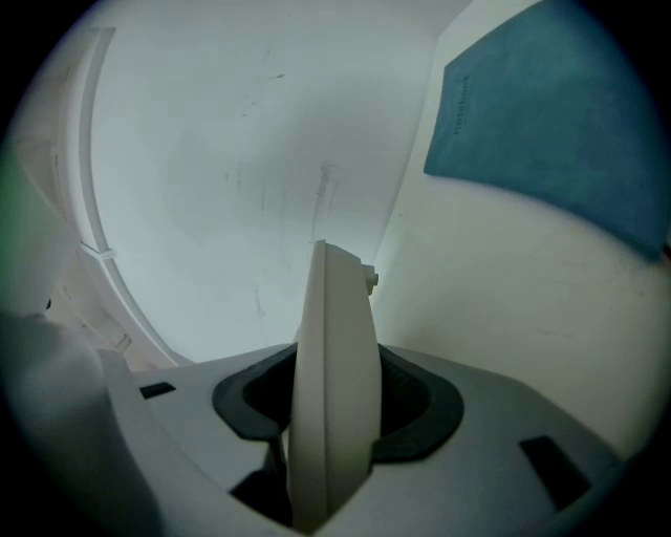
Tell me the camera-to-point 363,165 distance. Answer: 248 millimetres or so.
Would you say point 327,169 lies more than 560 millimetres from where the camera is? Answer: nope
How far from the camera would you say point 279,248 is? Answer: Depth: 350 millimetres.
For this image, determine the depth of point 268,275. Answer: It's 394 millimetres away.
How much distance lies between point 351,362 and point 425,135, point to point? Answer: Roughly 299 millimetres.
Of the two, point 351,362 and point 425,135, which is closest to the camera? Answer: Point 351,362 is closer to the camera.
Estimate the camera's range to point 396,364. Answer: That's 74 millimetres.
